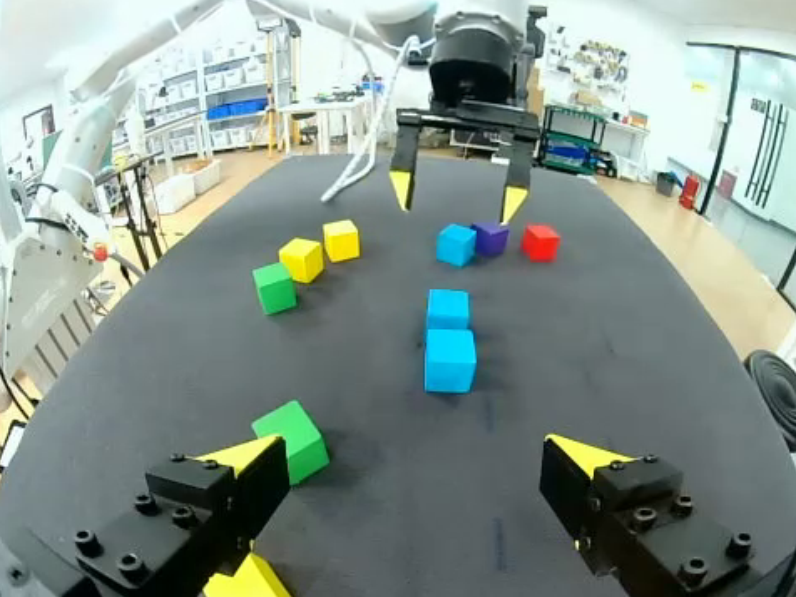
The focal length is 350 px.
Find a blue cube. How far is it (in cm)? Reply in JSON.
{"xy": [452, 346], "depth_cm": 22.4}
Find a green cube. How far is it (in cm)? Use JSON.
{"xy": [306, 454], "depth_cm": 16.4}
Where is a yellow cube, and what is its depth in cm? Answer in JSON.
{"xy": [303, 255], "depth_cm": 30.3}
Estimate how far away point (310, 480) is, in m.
0.17
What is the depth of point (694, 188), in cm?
336.2
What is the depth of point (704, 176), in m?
3.29
